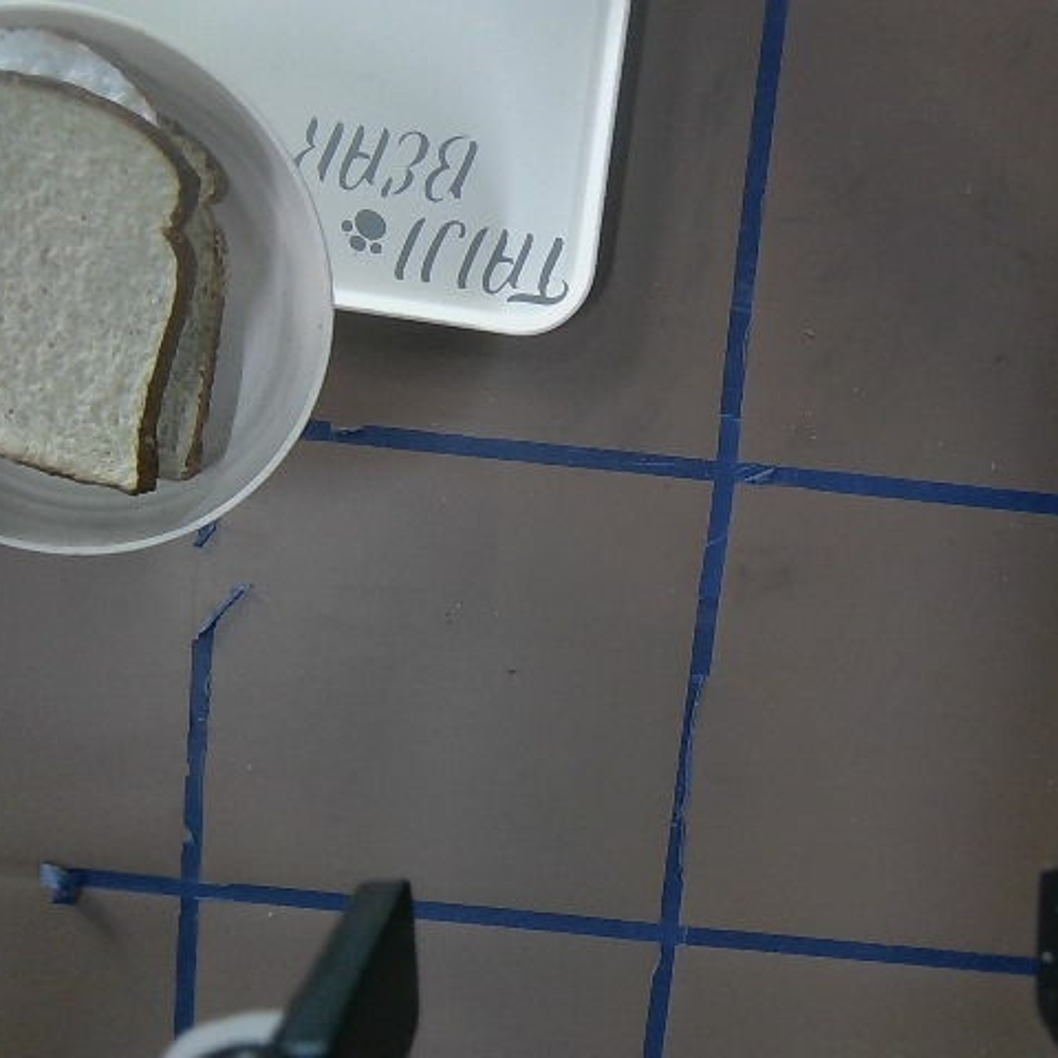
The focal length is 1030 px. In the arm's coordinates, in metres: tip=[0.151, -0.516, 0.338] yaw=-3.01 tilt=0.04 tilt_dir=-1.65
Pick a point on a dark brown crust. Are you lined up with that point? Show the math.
Dark brown crust: at (146, 461)
Going straight down, the gripper lands at: (665, 597)
Error right in the image ≈ -0.178 m
Error up in the image ≈ 0.072 m
Image right, in the arm's axes = (cos(yaw), sin(yaw)) = (cos(-3.01), sin(-3.01)) = (-0.991, -0.131)
Image up, in the arm's axes = (-sin(yaw), cos(yaw)) = (0.131, -0.991)
Move = error right * image right + error up * image up = -0.178 * (-0.991, -0.131) + 0.072 * (0.131, -0.991) = (0.186, -0.048) m
New position = tip + move = (0.151, -0.516) + (0.186, -0.048) = (0.337, -0.564) m
Length of the move = sqrt(0.186^2 + (-0.048)^2) = 0.192 m
Lined up (within 0.02 m)? 0.192 >= 0.02, so no
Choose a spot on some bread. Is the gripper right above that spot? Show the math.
Bread: at (69, 197)
Going straight down, the gripper lands at: (665, 597)
Error right in the image ≈ -0.192 m
Error up in the image ≈ 0.158 m
Image right, in the arm's axes = (cos(yaw), sin(yaw)) = (cos(-3.01), sin(-3.01)) = (-0.991, -0.131)
Image up, in the arm's axes = (-sin(yaw), cos(yaw)) = (0.131, -0.991)
Move = error right * image right + error up * image up = -0.192 * (-0.991, -0.131) + 0.158 * (0.131, -0.991) = (0.211, -0.131) m
New position = tip + move = (0.151, -0.516) + (0.211, -0.131) = (0.362, -0.647) m
Length of the move = sqrt(0.211^2 + (-0.131)^2) = 0.248 m
Lined up (within 0.02 m)? 0.248 >= 0.02, so no
